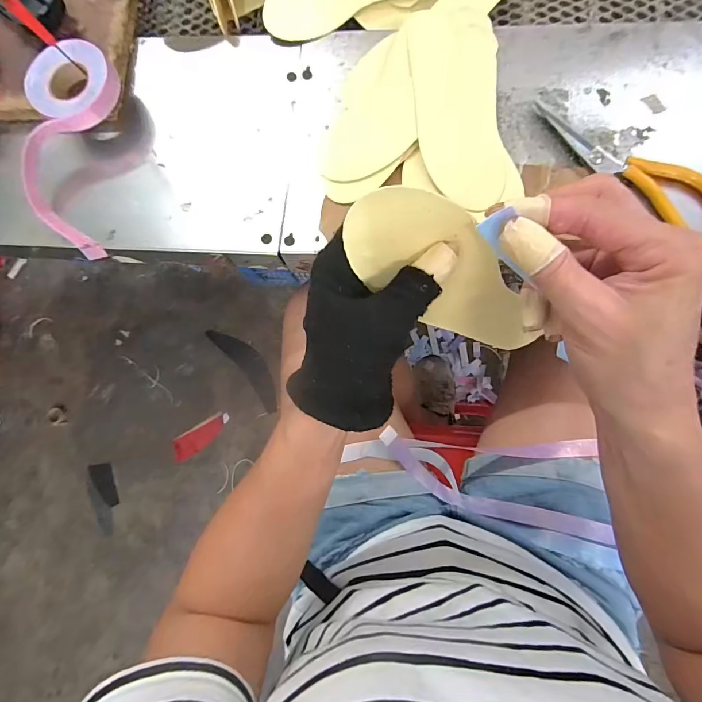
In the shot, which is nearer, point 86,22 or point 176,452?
point 86,22

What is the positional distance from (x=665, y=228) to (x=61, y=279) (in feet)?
4.684

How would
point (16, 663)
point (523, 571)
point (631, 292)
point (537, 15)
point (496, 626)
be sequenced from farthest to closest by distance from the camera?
point (16, 663)
point (537, 15)
point (523, 571)
point (496, 626)
point (631, 292)

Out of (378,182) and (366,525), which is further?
(366,525)

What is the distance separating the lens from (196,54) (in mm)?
417

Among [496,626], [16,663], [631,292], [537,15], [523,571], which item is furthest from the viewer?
[16,663]

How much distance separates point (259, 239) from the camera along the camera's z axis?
372mm

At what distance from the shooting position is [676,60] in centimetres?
33.7

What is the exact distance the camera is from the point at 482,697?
0.178 meters

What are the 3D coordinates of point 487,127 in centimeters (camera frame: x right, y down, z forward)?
(12.2, -20.0, 34.0)

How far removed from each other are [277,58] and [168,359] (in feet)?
2.995

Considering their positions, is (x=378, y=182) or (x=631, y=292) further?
(x=378, y=182)

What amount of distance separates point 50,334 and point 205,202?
1.091m

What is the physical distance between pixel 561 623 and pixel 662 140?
41.0cm

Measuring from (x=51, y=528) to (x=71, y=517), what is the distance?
0.068 metres

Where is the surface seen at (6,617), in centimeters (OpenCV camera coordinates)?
(-93.1, 71.8, 110.3)

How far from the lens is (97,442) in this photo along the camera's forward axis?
1108mm

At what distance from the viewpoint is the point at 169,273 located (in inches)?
44.95

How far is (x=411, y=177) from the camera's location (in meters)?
0.349

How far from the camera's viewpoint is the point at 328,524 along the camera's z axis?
421 millimetres

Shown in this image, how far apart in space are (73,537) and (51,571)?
0.139 m

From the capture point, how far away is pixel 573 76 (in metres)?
0.348

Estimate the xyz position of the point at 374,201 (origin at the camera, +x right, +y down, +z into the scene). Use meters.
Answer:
(0.011, -0.067, 0.174)
